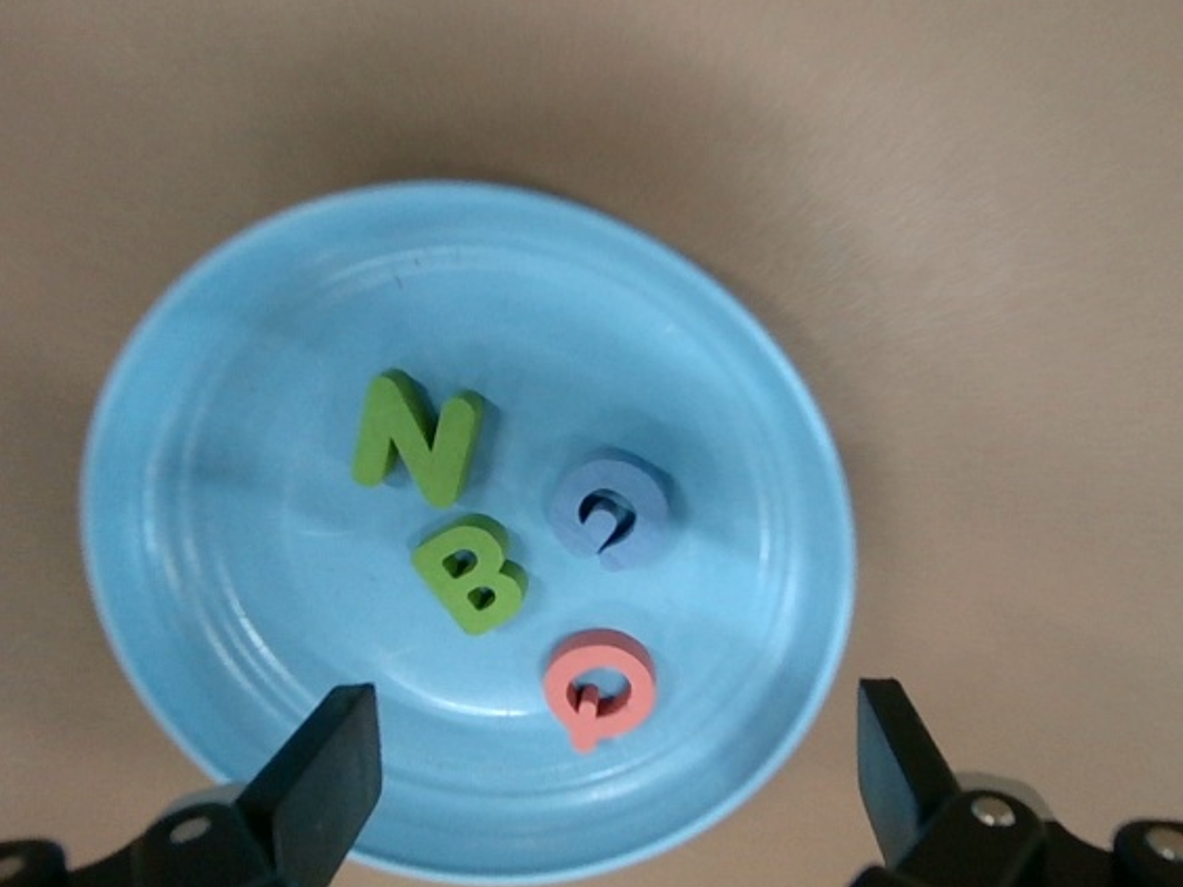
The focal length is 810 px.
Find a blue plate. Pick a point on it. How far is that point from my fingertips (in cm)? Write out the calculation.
Where the fingertips would meet: at (618, 695), depth: about 16.4 cm
Blue plate: at (248, 525), depth: about 22.6 cm
Ahead = object depth - fingertip depth = 22.6 - 16.4 = 6.2 cm
Right of the fingertips: about -10.8 cm
Down from the fingertips: about -2.5 cm
Distance = sqrt(ahead^2 + right^2 + down^2) = sqrt(6.2^2 + (-10.8)^2 + (-2.5)^2) = 12.7 cm
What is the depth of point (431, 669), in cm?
24.0
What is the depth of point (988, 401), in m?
0.221
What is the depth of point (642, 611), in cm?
23.3
